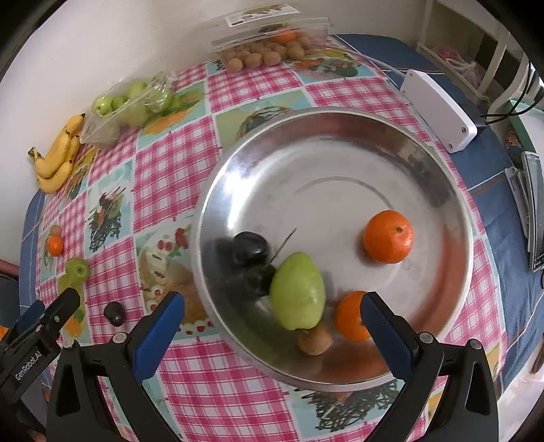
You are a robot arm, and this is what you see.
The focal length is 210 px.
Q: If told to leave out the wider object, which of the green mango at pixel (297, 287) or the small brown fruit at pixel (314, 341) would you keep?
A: The small brown fruit.
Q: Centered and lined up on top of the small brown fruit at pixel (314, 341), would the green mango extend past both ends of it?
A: Yes.
